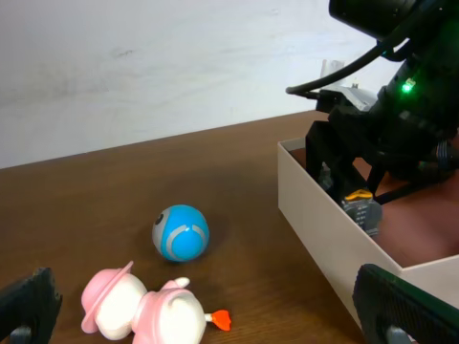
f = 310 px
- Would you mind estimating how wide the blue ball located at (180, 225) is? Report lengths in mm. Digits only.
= 56
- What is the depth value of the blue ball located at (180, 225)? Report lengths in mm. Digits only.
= 304
